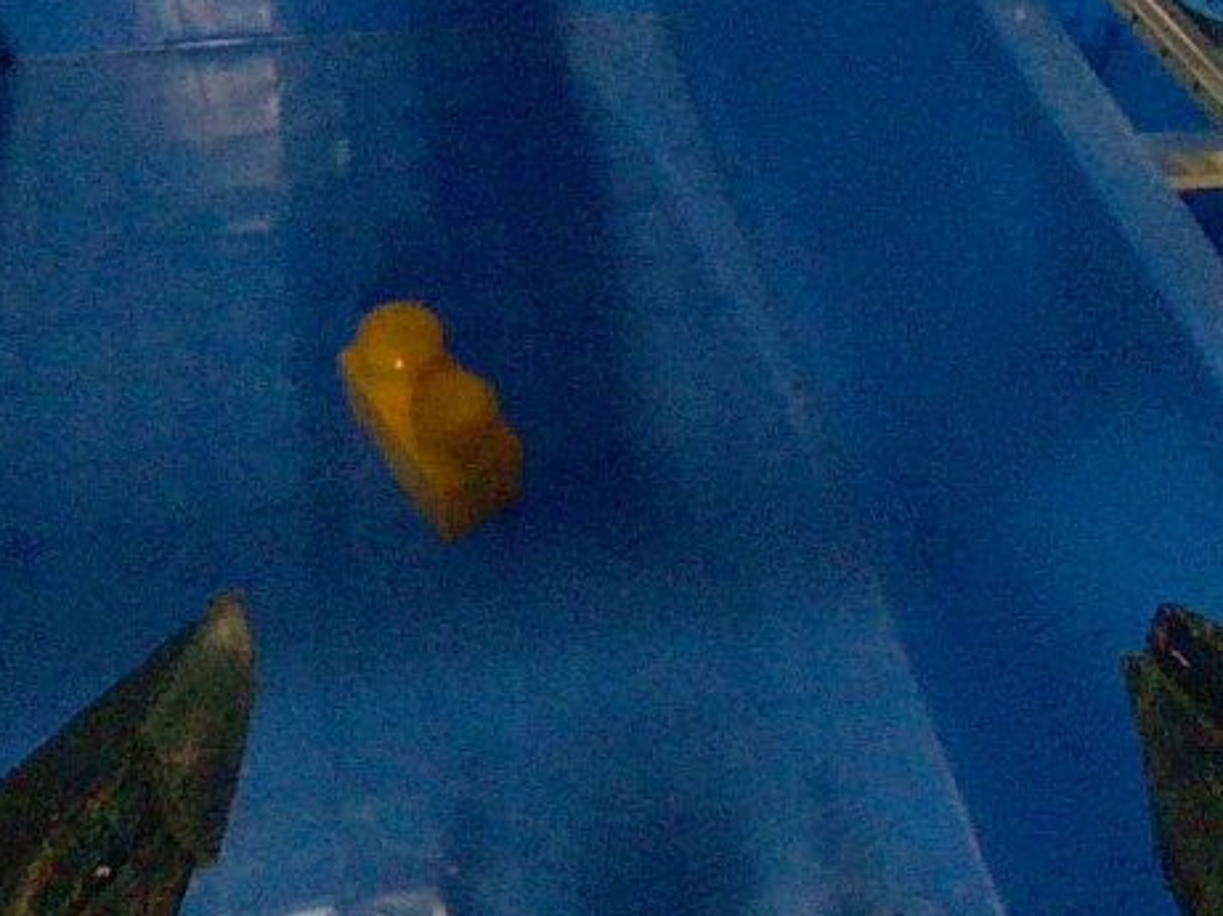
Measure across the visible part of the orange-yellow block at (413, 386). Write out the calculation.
Real span ≈ 7.6 cm
Edges: (368, 317), (494, 510)
Span in pixels = √((494 - 368)² + (510 - 317)²) = 230 px
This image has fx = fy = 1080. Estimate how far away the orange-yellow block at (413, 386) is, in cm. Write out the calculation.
Depth = focal length × real span / span in pixels = 1080 × 7.6 / 230 = 35.7 cm
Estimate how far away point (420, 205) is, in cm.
45.2
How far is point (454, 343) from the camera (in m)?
0.41
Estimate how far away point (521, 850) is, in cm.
30.7
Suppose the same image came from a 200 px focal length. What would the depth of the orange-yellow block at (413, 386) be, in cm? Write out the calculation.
Depth = focal length × real span / span in pixels = 200 × 7.6 / 230 = 6.6 cm
